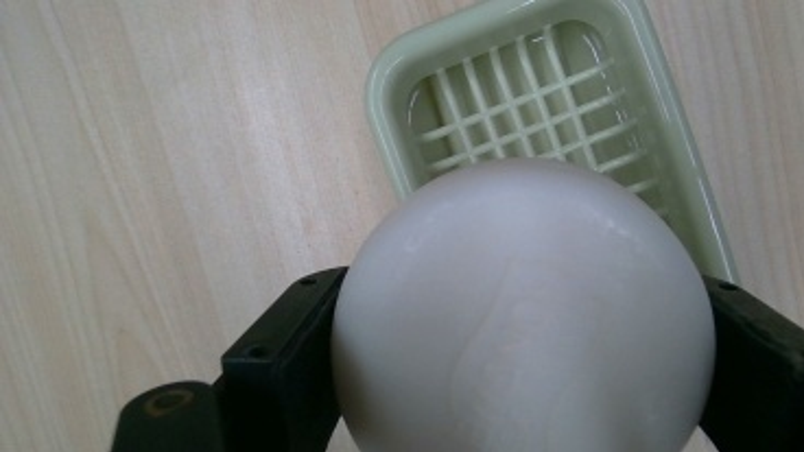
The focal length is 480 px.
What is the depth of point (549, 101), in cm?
15.3
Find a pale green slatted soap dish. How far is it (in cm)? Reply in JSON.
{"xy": [525, 79], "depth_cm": 15.4}
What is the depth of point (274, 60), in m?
0.170
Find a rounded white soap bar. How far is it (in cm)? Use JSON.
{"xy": [523, 350], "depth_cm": 6.9}
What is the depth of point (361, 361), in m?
0.073
